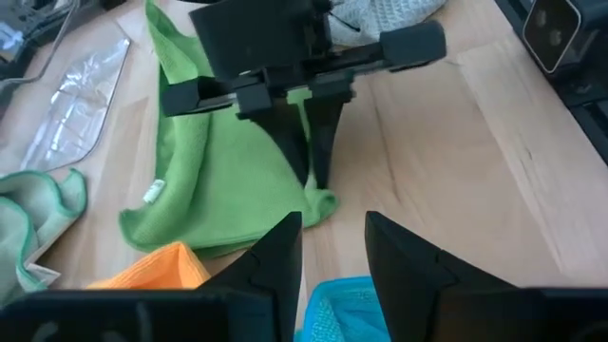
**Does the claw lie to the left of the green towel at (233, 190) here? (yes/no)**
no

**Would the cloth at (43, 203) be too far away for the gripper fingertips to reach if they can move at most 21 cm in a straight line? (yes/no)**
yes

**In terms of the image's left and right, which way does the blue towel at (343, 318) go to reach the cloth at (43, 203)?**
left

